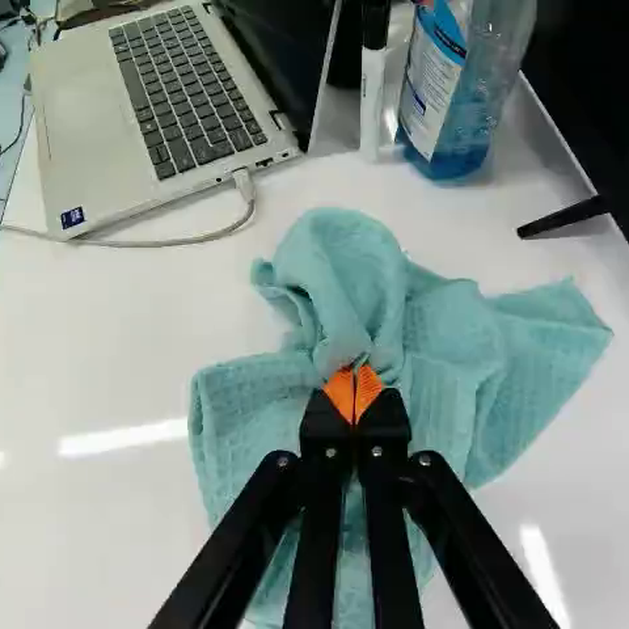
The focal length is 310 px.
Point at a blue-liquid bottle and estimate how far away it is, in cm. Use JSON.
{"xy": [468, 46], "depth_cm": 19.2}
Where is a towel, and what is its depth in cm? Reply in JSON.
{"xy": [484, 367], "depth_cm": 19.4}
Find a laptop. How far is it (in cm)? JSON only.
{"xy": [172, 98], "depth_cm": 30.8}
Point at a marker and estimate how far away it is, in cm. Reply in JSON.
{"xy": [370, 136], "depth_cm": 27.4}
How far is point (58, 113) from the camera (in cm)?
30.5
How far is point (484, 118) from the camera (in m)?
0.235
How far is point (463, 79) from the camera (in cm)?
20.7
